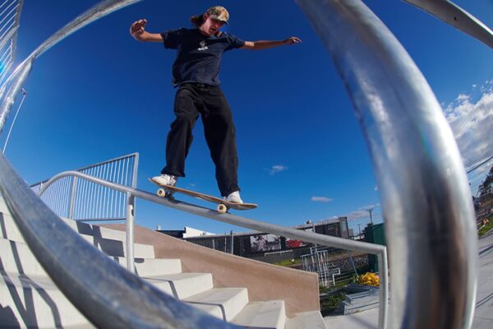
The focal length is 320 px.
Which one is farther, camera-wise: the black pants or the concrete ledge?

The concrete ledge.

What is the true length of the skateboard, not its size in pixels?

Around 0.83m.

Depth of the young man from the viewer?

Around 2.56m.

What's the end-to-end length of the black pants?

Around 0.91m.

